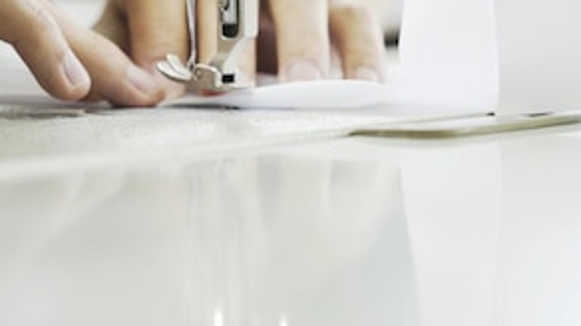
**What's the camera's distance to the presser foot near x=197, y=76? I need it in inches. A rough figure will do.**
It's about 26 in away.

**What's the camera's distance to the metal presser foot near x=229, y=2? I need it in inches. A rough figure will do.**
It's about 25 in away.

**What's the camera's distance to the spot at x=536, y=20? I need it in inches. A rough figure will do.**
It's about 27 in away.

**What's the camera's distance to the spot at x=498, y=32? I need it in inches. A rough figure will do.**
It's about 27 in away.

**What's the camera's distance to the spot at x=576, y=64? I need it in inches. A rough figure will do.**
It's about 27 in away.

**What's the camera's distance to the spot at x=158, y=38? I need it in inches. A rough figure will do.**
It's about 30 in away.

